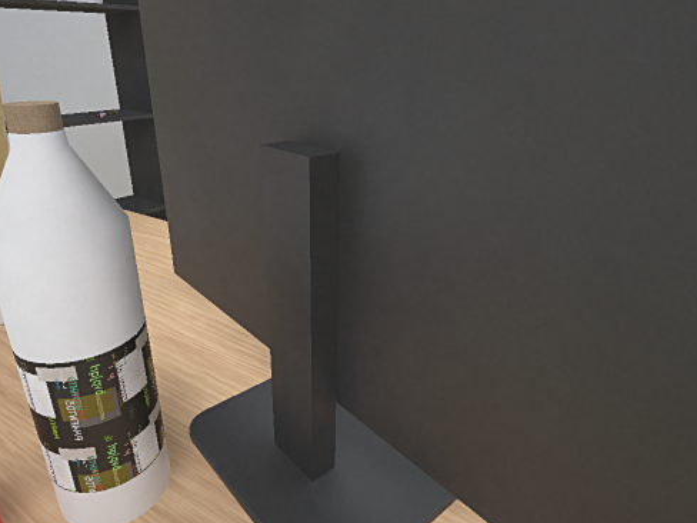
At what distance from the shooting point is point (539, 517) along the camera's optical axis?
0.871 ft

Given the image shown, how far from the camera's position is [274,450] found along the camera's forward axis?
42.6 cm

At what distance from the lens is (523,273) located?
0.763 feet

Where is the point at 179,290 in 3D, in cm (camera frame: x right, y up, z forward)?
(-26.1, -4.5, 71.6)

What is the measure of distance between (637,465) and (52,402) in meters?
0.34

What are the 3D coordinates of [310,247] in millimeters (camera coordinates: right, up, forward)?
(-26, 9, 311)

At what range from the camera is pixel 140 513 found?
371 millimetres

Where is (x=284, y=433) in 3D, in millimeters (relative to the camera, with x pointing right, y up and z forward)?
(-56, -149, 412)

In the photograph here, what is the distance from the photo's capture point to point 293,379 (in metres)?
0.38

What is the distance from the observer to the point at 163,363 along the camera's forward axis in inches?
21.66

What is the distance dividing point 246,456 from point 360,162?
0.28 m

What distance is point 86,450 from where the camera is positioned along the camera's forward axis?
0.33 metres

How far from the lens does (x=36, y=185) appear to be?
0.27m

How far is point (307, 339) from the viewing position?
34.3 centimetres
